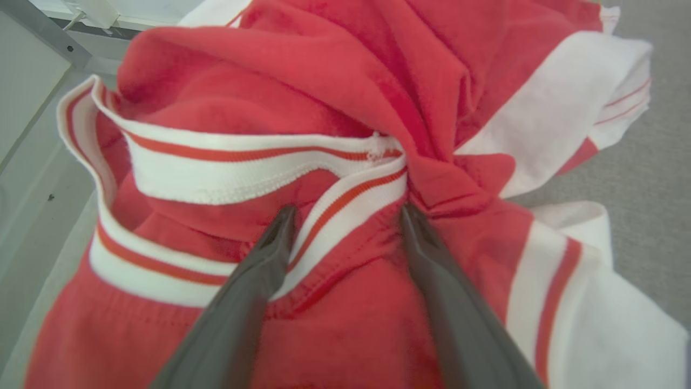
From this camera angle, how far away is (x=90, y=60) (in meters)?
0.50

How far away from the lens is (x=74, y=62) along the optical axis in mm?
491

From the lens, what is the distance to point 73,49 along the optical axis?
52.5cm

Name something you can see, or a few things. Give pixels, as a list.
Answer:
- white ribbed band (259, 173)
